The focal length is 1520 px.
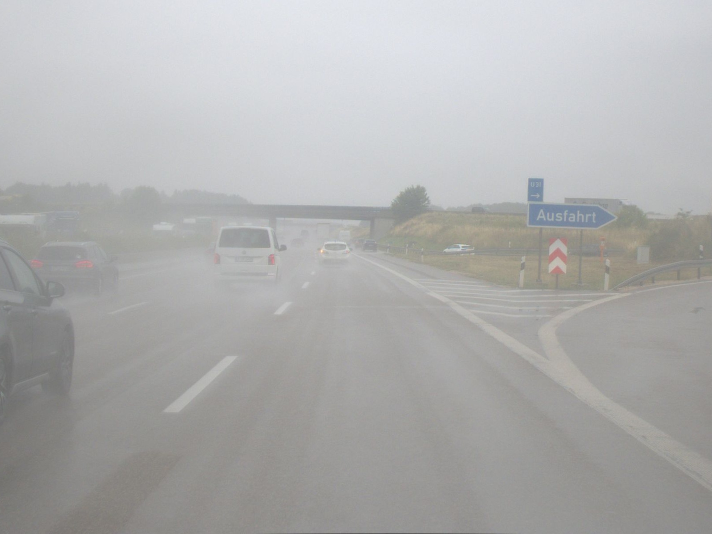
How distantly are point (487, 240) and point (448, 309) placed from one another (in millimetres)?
3033

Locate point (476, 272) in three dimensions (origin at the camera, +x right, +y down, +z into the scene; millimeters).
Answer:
(4664, 211, 58814)

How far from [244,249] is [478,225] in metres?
17.2

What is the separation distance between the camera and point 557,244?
5175cm

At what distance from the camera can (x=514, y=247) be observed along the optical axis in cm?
5190

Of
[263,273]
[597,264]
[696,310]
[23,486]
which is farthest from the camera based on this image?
[696,310]

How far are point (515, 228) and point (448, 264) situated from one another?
9.60ft

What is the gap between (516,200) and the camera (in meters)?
58.3

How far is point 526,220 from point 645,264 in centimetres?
810

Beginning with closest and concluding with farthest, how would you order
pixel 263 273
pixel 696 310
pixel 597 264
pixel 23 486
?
1. pixel 23 486
2. pixel 263 273
3. pixel 597 264
4. pixel 696 310

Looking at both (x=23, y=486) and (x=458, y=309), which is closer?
(x=23, y=486)

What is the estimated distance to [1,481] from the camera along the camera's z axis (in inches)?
388

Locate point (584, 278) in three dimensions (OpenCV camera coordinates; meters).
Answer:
(7.78, 0.38, 51.68)

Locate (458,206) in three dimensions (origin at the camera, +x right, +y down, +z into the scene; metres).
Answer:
(3.92, -2.32, 58.57)

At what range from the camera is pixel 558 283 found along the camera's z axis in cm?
5181

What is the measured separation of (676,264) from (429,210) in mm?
11213

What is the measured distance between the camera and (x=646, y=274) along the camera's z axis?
57889 mm

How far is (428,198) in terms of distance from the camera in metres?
58.7

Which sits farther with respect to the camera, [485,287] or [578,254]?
[485,287]

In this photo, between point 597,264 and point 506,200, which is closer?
point 597,264

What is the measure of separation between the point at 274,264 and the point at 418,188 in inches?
640

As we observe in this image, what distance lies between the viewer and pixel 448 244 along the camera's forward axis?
58.6 meters

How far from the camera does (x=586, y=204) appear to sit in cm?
5825
